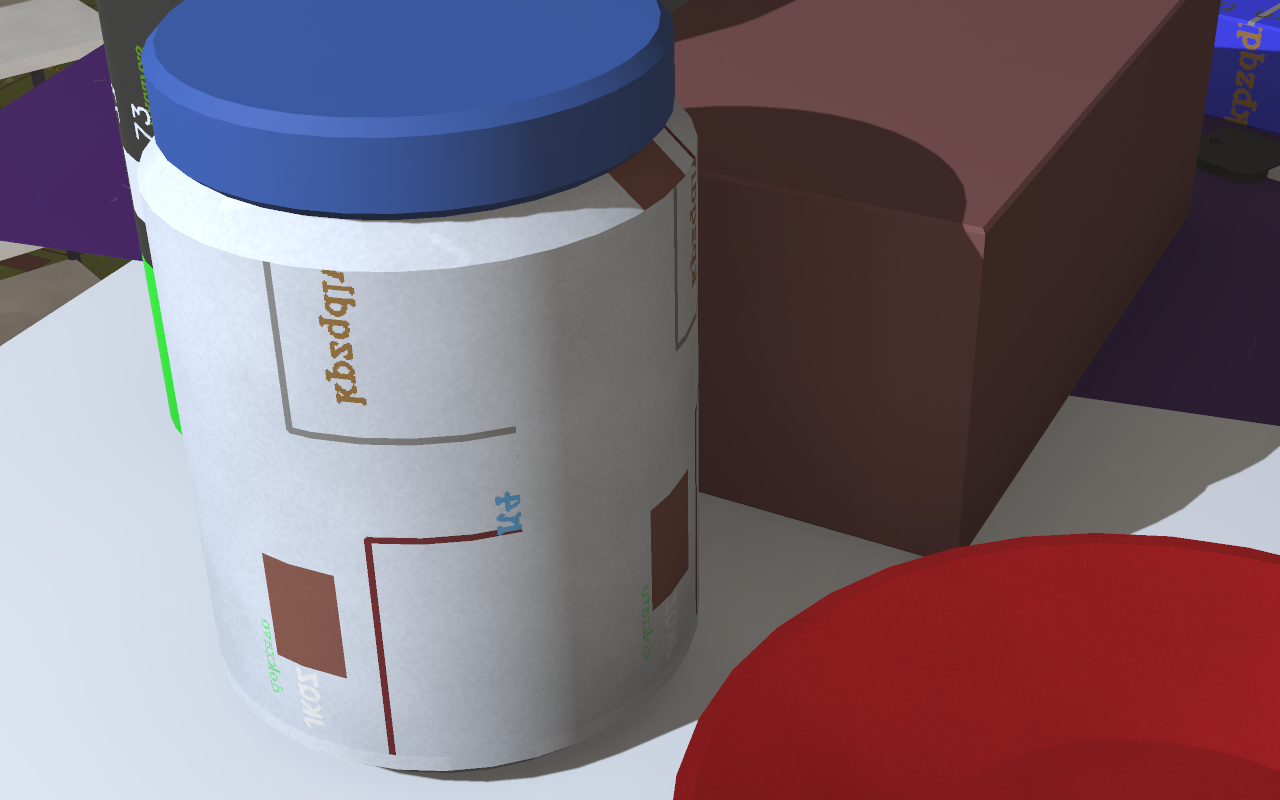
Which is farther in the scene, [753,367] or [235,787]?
[753,367]

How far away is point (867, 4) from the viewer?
40.9 centimetres

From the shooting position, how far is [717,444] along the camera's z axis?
36.3 cm

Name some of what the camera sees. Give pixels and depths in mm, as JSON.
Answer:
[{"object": "jar", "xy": [433, 361], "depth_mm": 257}]

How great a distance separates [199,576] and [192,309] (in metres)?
0.098

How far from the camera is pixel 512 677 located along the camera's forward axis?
0.289 meters

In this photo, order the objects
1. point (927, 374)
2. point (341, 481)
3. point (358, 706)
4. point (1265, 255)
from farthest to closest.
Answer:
point (1265, 255) → point (927, 374) → point (358, 706) → point (341, 481)

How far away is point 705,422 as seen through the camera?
0.362m

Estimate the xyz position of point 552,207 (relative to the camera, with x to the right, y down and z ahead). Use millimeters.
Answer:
(-12, -27, 257)

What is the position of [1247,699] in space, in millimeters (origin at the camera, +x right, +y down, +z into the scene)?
(99, 49, 303)

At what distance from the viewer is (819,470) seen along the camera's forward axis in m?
0.354

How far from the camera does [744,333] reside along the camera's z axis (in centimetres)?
34.7

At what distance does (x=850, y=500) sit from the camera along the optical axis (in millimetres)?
354

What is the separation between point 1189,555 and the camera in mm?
316

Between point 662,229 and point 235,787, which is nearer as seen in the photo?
point 662,229

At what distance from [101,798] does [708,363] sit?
0.135 metres

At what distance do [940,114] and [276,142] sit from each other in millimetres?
153
